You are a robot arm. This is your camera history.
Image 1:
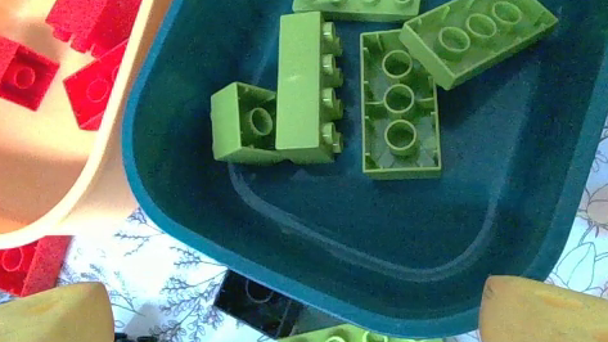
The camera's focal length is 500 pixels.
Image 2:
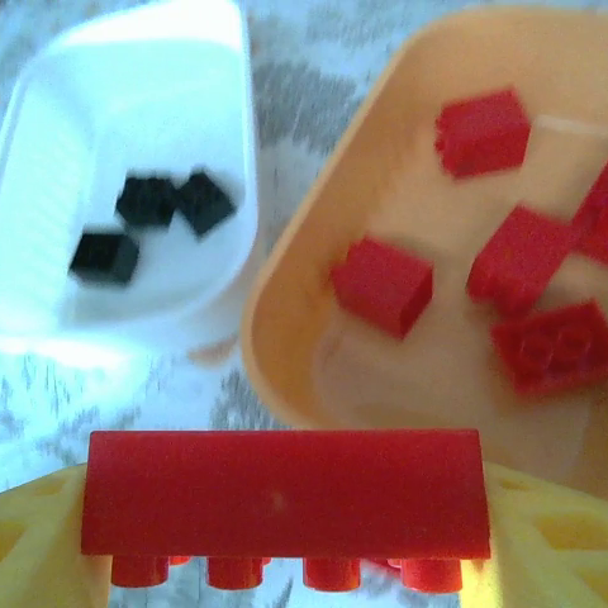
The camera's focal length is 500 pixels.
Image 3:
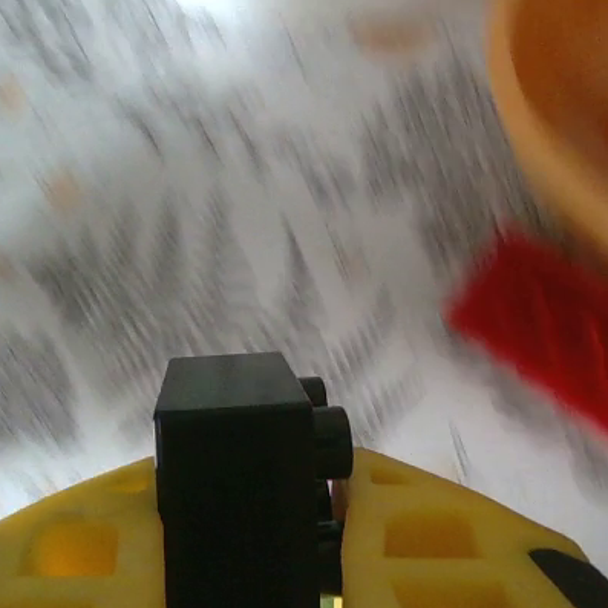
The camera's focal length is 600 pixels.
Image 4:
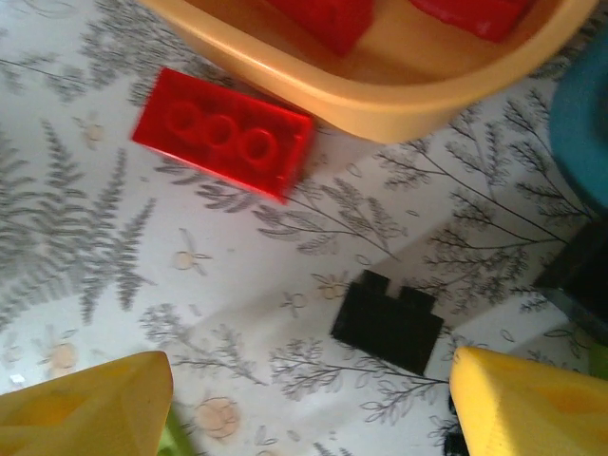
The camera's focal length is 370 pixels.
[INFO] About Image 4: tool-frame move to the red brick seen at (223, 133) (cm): left by 3; up by 4; forward by 7
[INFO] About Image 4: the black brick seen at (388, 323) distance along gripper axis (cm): 2
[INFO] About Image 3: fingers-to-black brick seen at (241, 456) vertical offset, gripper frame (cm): up by 2
